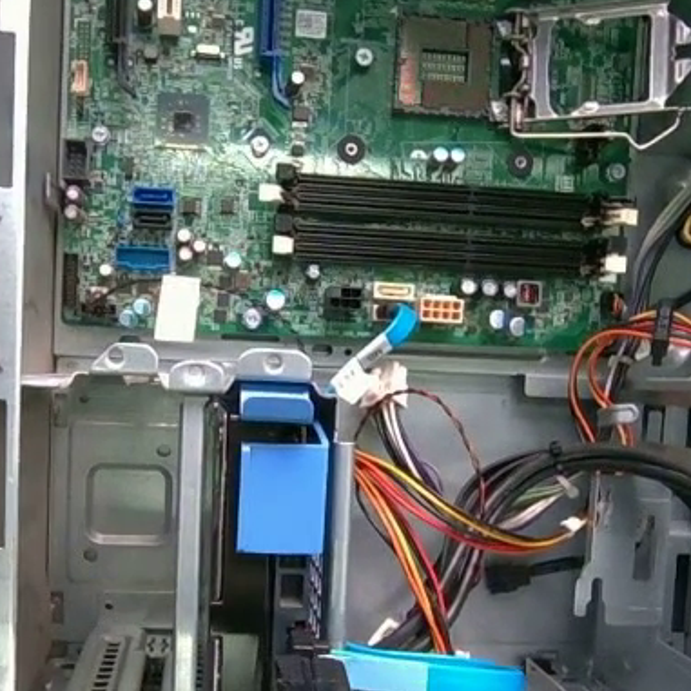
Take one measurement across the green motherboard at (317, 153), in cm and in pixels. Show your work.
True size ~ 24.1 cm
Edges: (64, 147), (628, 161)
Apparent size = sqrt((628 - 64)**2 + (161 - 147)**2) = 564 px
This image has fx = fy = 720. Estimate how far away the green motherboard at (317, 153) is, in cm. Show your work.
Depth = focal length * true size / apparent size = 720 * 24.1 / 564 = 30.8 cm
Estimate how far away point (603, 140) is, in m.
0.304
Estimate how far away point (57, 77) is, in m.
0.287
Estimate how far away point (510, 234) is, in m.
0.307
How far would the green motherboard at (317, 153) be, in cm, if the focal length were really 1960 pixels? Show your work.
Depth = focal length * true size / apparent size = 1960 * 24.1 / 564 = 83.8 cm
